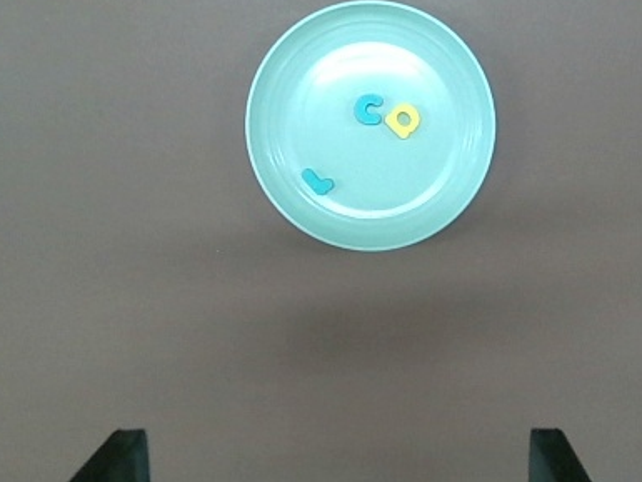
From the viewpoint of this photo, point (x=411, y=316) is 561 millimetres away.
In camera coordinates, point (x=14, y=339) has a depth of 600 millimetres.
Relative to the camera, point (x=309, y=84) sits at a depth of 518 millimetres.
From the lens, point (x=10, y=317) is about 596 millimetres away.
